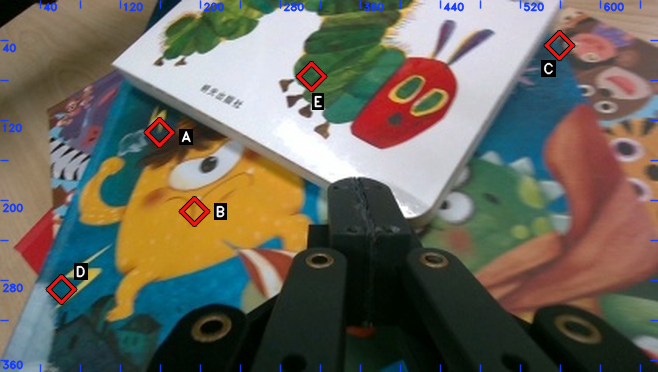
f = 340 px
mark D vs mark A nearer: Mark D.
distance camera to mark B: 13.4 cm.
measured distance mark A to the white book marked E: 8.6 cm.
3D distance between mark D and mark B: 6.1 cm.
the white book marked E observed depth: 12.6 cm.
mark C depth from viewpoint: 12.8 cm.
